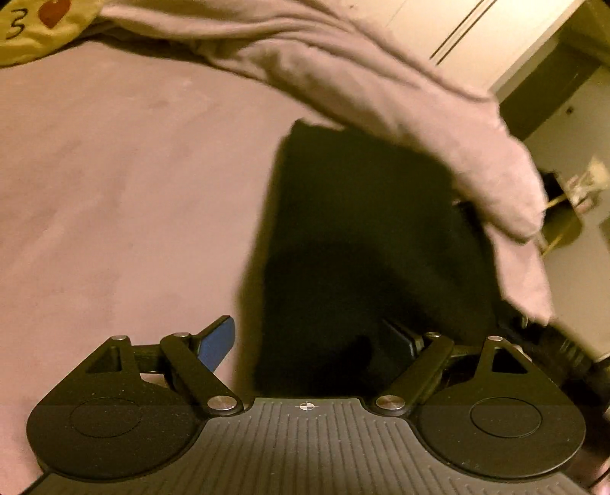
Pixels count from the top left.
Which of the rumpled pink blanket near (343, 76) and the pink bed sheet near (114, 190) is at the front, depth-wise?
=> pink bed sheet
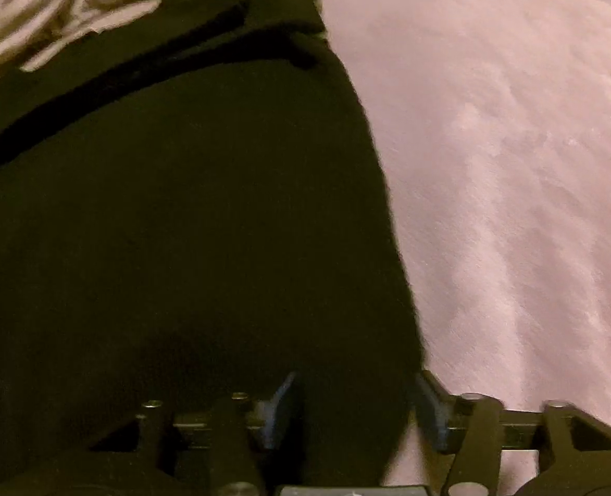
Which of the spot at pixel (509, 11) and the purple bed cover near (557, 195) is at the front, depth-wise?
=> purple bed cover near (557, 195)
